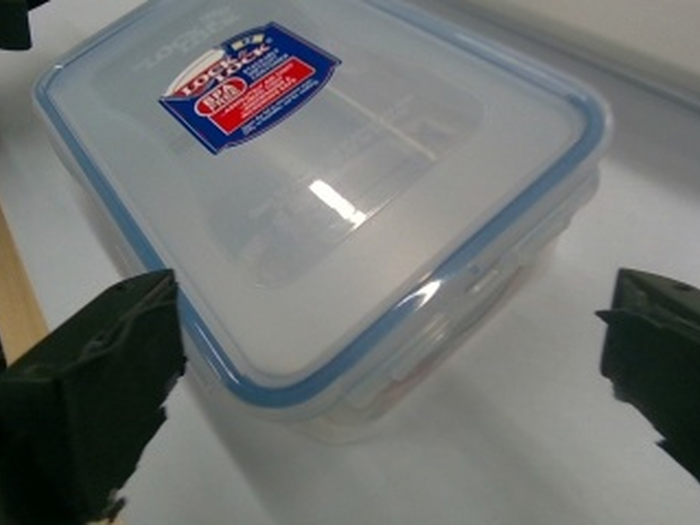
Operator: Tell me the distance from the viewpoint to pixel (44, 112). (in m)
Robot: 0.180m.
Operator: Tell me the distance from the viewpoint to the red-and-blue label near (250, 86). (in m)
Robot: 0.159m.
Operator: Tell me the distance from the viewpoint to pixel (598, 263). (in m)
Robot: 0.173m.
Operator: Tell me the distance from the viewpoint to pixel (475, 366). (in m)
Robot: 0.164m.
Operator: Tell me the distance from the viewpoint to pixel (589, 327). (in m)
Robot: 0.162m.
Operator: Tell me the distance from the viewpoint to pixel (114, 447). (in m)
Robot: 0.068m.
